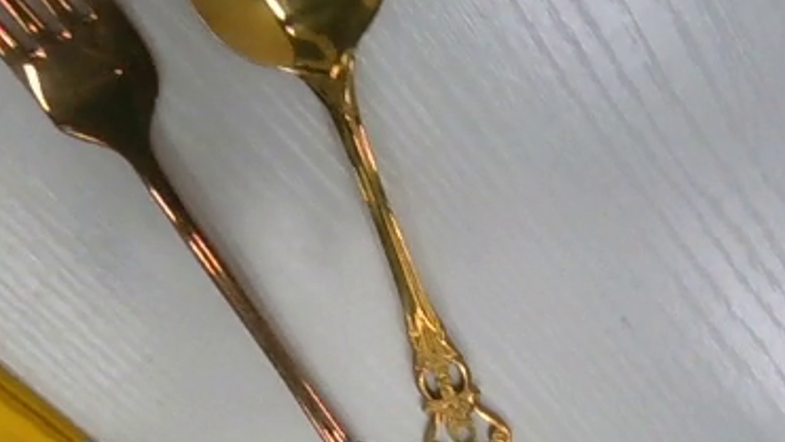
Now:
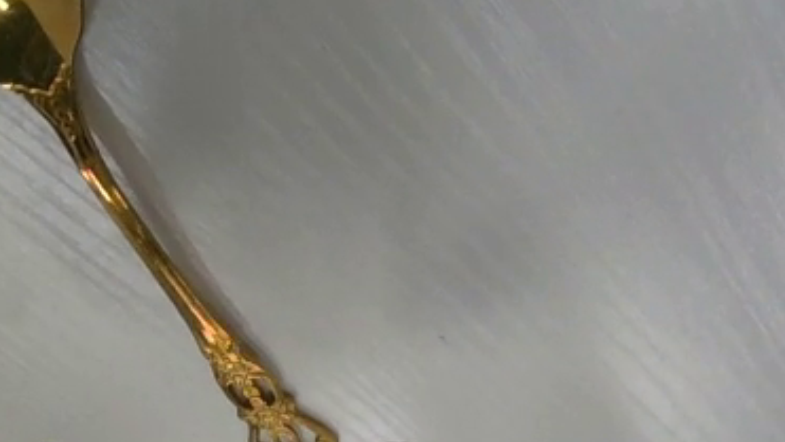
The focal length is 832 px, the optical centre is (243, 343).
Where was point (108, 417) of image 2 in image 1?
[293, 420]
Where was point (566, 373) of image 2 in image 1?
[728, 353]
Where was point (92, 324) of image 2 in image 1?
[303, 316]
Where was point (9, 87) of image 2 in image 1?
[300, 72]
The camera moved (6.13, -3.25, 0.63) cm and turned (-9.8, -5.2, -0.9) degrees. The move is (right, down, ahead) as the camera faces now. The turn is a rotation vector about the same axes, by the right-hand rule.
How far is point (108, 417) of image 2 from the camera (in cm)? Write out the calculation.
In image 1: (293, 420)
Lens distortion: small
Without the rotation = (293, 420) rotated by (9.8, 5.2, 0.9) degrees = (369, 279)
Disparity in x = 369 - 108 = 261 px
Pixels from centre = 369 - 243 = 126 px
Depth = (focal length * move right - pixels from centre * move ahead) / disparity = (832 * 6.13 - 126 * 0.63) / 261 = (5100.16 - 79.38) / 261 = 5020.78 / 261 = 19.2 cm
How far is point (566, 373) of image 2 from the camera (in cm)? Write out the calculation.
In image 1: (728, 353)
Lens distortion: small
Without the rotation = (728, 353) rotated by (9.8, 5.2, 0.9) degrees = (843, 215)
Disparity in x = 843 - 566 = 277 px
Pixels from centre = 843 - 243 = 600 px
Depth = (focal length * move right - pixels from centre * move ahead) / disparity = (832 * 6.13 - 600 * 0.63) / 277 = (5100.16 - 378) / 277 = 4722.16 / 277 = 17.0 cm
